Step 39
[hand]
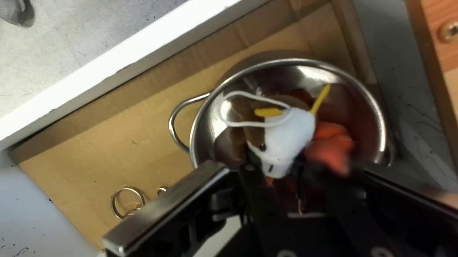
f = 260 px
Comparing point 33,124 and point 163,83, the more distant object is point 163,83.
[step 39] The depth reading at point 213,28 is 0.170 m.
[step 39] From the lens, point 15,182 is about 0.257 m away.
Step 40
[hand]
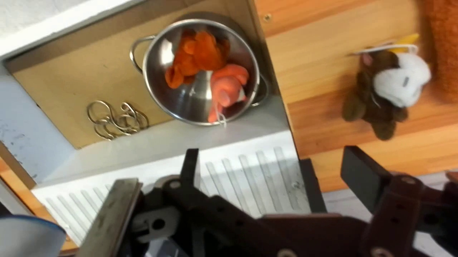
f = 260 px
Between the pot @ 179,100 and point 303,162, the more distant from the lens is the pot @ 179,100.
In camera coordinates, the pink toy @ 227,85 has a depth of 0.285 m.
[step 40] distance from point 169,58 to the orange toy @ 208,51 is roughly 0.052 m
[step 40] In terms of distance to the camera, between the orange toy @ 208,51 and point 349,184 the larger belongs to the orange toy @ 208,51.
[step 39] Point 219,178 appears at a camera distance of 0.111 m.
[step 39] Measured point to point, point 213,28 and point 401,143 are 0.156 m apart.
